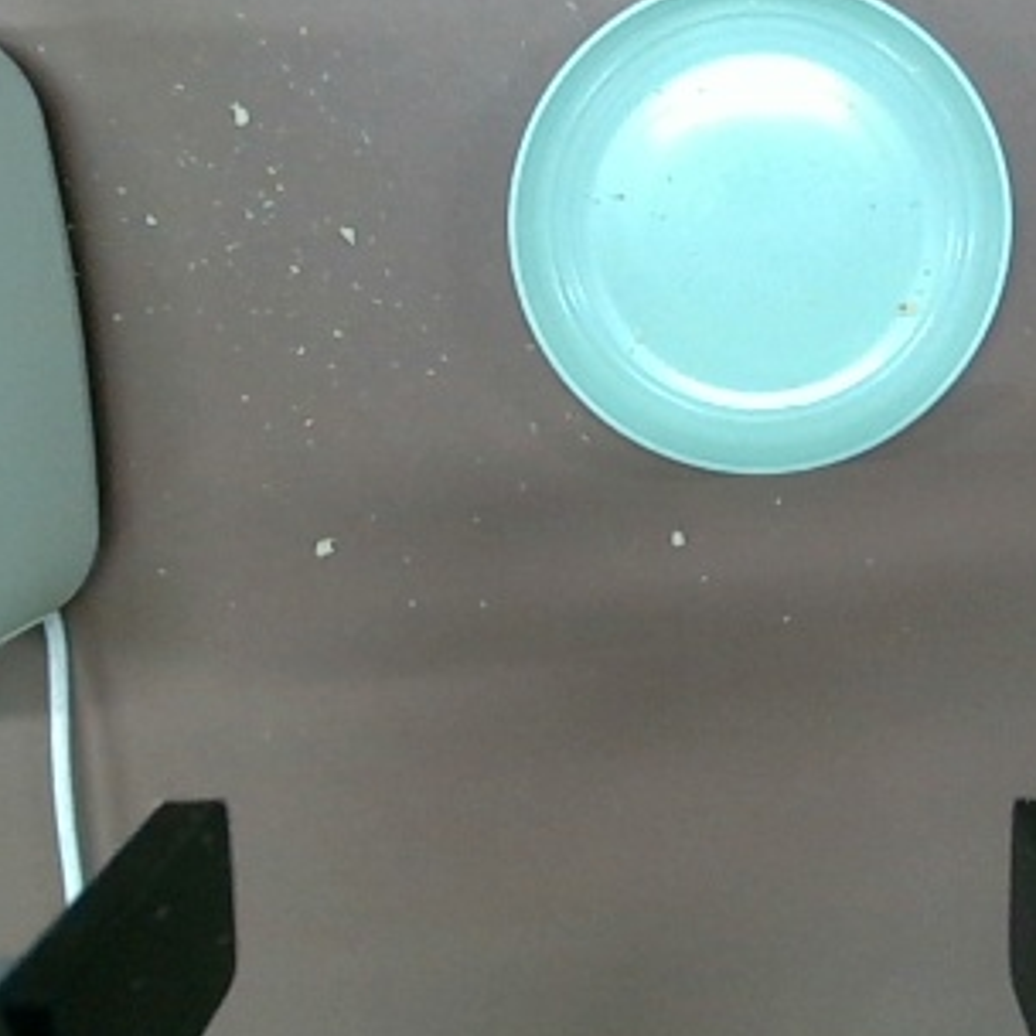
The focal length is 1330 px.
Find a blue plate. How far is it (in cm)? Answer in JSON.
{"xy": [761, 178], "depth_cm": 53.1}
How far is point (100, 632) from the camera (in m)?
0.56
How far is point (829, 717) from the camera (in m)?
0.57
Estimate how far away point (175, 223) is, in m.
0.54
